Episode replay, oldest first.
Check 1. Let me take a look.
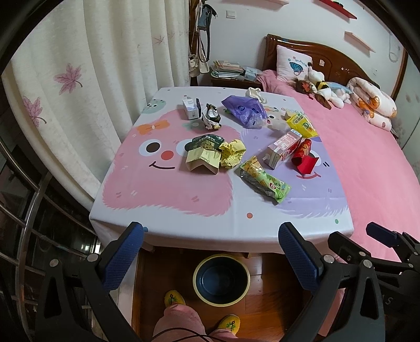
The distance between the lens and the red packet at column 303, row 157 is 36.1 centimeters.
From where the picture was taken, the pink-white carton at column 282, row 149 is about 35.0 centimeters away.
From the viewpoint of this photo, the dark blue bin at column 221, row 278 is 75.7 centimeters away.
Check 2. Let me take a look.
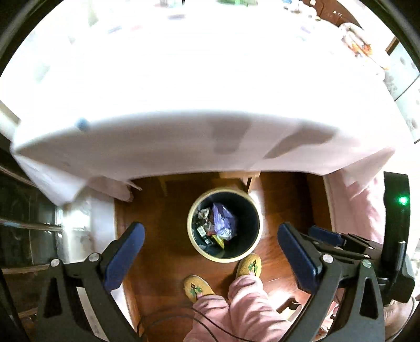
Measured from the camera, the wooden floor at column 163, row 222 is 68.5 centimeters away.
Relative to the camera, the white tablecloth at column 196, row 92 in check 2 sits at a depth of 10.5 centimeters.
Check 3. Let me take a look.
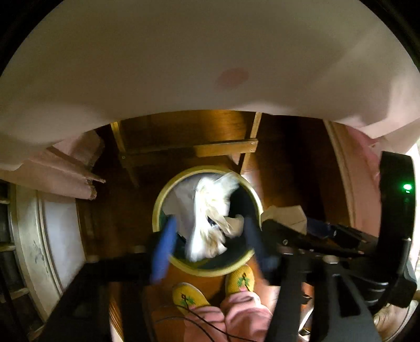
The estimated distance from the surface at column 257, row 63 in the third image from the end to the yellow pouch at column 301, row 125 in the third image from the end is 137.9 centimeters.
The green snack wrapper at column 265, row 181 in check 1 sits 32.9 centimeters from the camera.
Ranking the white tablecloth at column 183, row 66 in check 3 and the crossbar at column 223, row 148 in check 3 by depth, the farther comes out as the crossbar.
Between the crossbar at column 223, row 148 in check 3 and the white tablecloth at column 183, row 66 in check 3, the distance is 41.7 centimeters.
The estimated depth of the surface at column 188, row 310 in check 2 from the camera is 58.4 centimeters.
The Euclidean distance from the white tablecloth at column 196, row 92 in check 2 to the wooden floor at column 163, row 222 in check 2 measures 66.9 centimeters.
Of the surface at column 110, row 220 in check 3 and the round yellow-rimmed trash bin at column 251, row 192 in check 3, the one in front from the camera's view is the round yellow-rimmed trash bin at column 251, row 192 in check 3.
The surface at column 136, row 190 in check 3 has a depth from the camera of 52.3 centimeters.
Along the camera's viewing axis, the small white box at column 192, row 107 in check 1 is 48.3 centimeters out.
